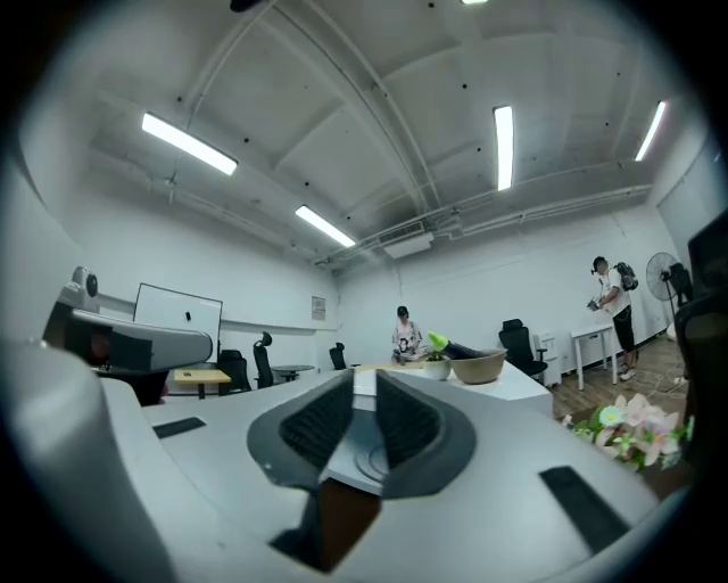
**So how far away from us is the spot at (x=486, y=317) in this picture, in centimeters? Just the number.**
263.2

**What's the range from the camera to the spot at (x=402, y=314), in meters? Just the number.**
2.718

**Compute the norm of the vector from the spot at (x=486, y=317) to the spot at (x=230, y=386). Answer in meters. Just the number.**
4.241

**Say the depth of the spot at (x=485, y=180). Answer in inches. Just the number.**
97.8

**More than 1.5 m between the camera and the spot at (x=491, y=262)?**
Yes.

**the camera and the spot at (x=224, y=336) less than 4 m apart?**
Yes.

